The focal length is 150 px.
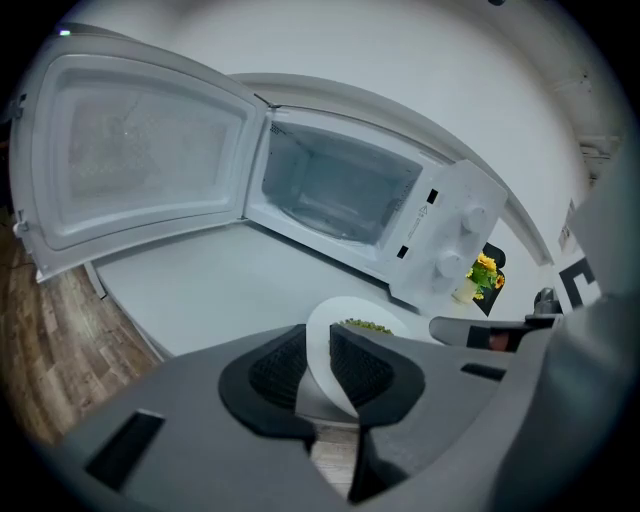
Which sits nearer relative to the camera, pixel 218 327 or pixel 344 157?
pixel 218 327

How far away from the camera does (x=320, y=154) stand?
1.454ft

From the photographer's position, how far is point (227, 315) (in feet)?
0.436

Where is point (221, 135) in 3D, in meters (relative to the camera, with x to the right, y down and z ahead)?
(-0.152, -0.186, 0.175)

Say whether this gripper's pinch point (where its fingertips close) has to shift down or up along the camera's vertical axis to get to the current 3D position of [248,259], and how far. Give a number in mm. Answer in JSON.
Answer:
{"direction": "up", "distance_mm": 45}

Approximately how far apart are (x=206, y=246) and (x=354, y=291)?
253mm

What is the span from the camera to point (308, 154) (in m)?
0.431

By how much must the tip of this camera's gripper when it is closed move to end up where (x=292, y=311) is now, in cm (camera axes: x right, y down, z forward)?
(-3.9, 1.4, 5.9)

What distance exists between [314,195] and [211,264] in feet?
1.380

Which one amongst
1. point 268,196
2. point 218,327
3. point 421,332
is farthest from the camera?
point 268,196

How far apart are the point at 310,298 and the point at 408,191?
0.789 feet

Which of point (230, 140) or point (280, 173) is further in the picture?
point (280, 173)

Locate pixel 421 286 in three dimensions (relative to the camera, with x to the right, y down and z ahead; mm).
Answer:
(168, 53, 217)

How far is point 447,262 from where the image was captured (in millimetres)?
179

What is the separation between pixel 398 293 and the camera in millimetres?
234

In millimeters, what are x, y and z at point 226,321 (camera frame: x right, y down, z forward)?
(-90, 66, 127)

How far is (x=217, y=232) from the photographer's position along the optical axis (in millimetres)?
253

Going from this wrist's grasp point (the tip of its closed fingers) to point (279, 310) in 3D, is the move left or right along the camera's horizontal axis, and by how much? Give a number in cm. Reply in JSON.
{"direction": "left", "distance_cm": 5.3}

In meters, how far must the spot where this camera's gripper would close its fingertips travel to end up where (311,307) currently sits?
0.078

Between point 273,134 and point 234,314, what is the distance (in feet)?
1.057

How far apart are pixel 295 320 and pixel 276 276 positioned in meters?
0.076

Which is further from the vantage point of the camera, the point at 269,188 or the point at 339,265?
the point at 269,188

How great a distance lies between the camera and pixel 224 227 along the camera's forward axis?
277 mm

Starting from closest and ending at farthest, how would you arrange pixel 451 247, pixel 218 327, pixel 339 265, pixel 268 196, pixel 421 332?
1. pixel 218 327
2. pixel 451 247
3. pixel 421 332
4. pixel 339 265
5. pixel 268 196

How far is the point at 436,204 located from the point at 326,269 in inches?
8.59

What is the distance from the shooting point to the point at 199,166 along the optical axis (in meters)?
0.175

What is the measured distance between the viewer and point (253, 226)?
12.80 inches
